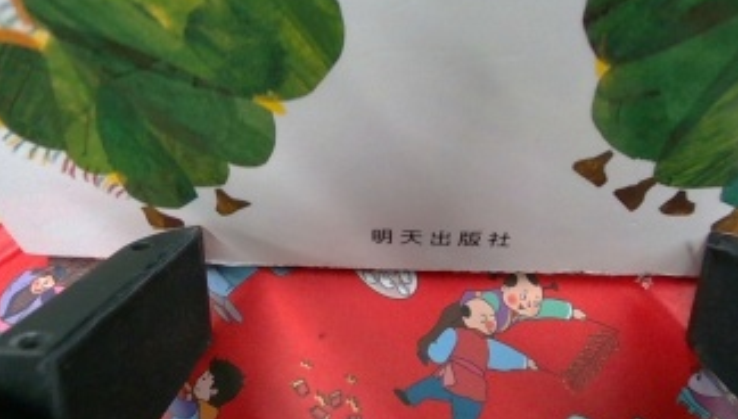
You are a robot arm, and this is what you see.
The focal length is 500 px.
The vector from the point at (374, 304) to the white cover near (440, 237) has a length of 2.5cm.
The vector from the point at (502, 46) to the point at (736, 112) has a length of 3.2cm.
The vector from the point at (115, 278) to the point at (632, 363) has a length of 8.9cm.
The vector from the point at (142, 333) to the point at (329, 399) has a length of 3.8cm.
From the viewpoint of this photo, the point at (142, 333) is 6.7cm away.
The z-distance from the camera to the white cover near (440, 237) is 8.0cm.
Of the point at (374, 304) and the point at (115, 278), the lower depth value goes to the point at (115, 278).
